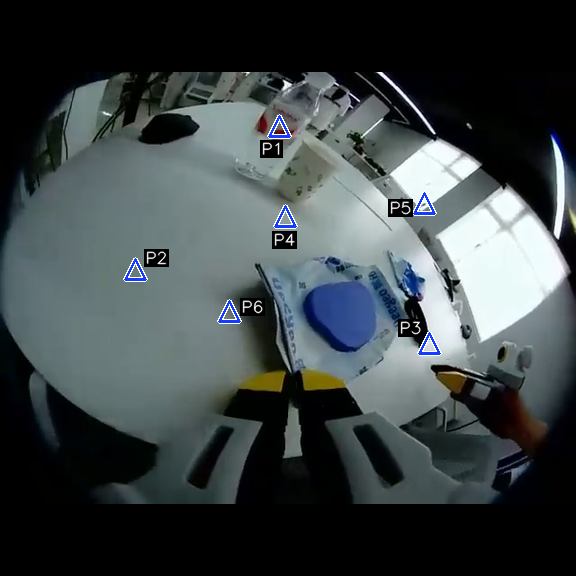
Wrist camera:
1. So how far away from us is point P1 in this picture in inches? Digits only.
6.1
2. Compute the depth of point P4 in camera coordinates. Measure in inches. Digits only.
8.8
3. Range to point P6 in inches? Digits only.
5.1
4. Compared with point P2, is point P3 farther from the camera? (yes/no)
yes
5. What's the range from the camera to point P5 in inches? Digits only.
103.2
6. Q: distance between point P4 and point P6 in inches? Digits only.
5.8
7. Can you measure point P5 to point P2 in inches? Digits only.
151.2
